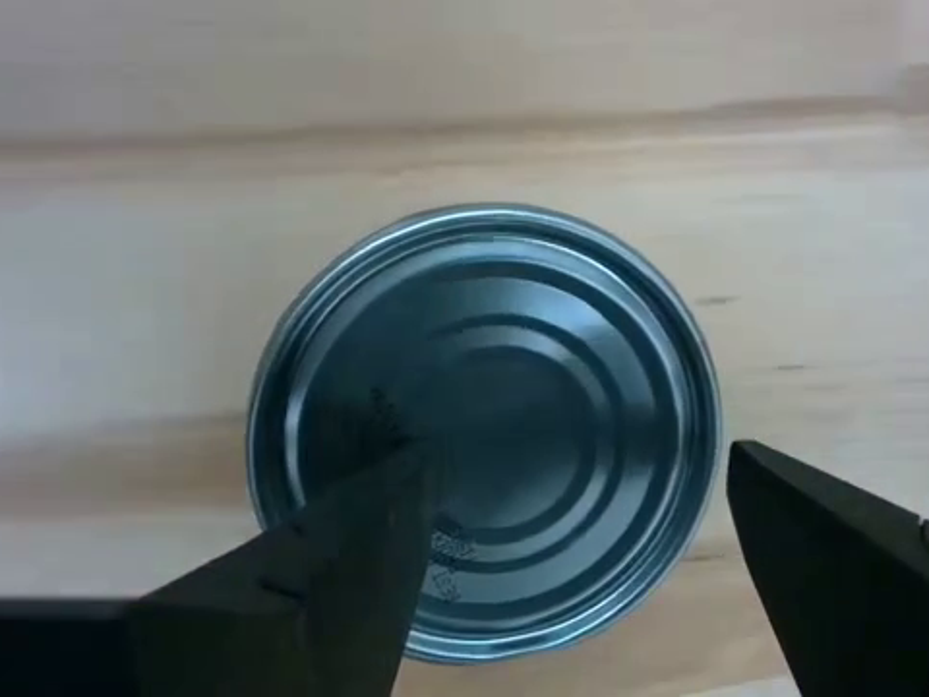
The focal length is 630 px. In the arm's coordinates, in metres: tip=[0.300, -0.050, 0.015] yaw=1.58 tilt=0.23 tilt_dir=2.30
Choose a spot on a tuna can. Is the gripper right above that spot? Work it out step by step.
Tuna can: at (482, 424)
Where the gripper would land: (568, 436)
Gap right in the picture ≈ -0.016 m
Gap up in the picture ≈ 0.003 m
Picture right, in the arm's axes = (cos(yaw), sin(yaw)) = (cos(1.58), sin(1.58)) = (-0.009, 1.000)
Picture up, in the arm's axes = (-sin(yaw), cos(yaw)) = (-1.000, -0.009)
Move = gap right · picture right + gap up · picture up = -0.016 · (-0.009, 1.000) + 0.003 · (-1.000, -0.009) = (-0.003, -0.016) m
Goal = tip + move = (0.300, -0.050) + (-0.003, -0.016) = (0.297, -0.066) m
Distance to move = √((-0.003)² + (-0.016)²) = 0.016 m
Lined up (within 0.02 m)? 0.016 < 0.02, so yes
